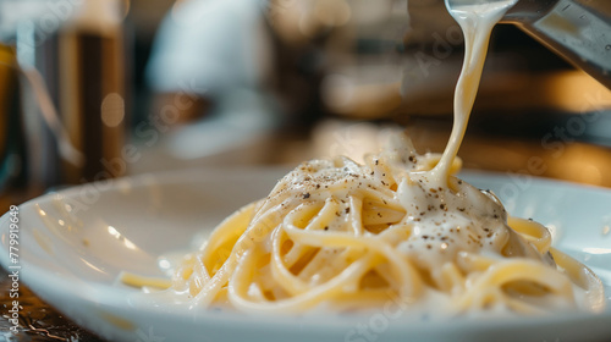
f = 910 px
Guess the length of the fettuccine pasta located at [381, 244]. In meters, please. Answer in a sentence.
The longest measurement of the fettuccine pasta located at [381, 244] is around 0.135 m.
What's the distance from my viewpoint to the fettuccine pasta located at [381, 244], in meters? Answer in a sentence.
In camera coordinates, the fettuccine pasta located at [381, 244] has a depth of 0.289 m.
